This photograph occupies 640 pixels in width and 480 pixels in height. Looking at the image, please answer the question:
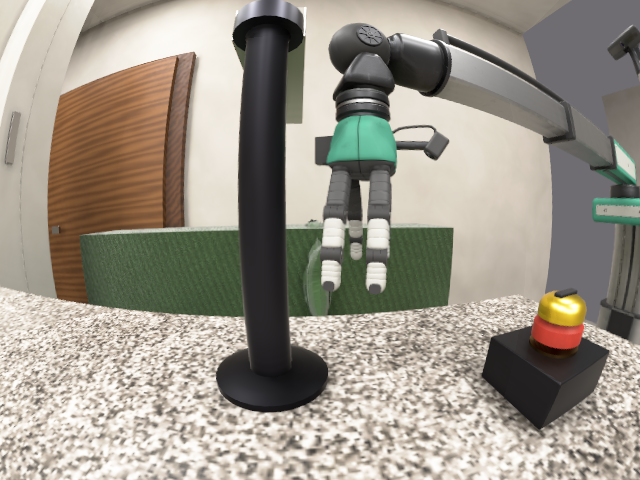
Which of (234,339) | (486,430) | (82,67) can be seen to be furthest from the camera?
(82,67)

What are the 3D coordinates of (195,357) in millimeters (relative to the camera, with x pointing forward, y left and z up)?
(275, 153, -144)

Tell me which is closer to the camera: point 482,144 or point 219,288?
point 219,288

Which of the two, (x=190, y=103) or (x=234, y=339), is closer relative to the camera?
(x=234, y=339)

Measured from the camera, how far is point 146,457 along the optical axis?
115 mm

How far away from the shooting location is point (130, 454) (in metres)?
0.11

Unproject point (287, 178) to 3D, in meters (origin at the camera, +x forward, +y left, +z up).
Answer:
(1.422, 0.180, 0.341)

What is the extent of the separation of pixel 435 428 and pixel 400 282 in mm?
933

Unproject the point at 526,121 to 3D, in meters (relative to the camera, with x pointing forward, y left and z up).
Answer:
(0.320, -0.354, 0.203)

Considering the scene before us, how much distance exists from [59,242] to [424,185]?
255.4 cm

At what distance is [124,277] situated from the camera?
969mm

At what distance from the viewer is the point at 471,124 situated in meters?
1.47

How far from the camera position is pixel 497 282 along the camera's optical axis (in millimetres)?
1599

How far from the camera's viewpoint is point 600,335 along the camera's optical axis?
21.3 centimetres

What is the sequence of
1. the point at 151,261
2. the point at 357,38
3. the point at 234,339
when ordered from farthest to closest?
1. the point at 151,261
2. the point at 234,339
3. the point at 357,38

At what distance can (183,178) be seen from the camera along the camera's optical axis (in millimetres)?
1355

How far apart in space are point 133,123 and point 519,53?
10.095 feet

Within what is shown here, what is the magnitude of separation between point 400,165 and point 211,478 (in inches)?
61.95

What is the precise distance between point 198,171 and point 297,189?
1.950 ft

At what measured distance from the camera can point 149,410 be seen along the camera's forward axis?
6.61 inches

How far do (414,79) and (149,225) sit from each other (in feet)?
4.94

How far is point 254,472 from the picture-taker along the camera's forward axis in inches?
4.94

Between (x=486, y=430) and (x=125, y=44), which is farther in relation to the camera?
(x=125, y=44)
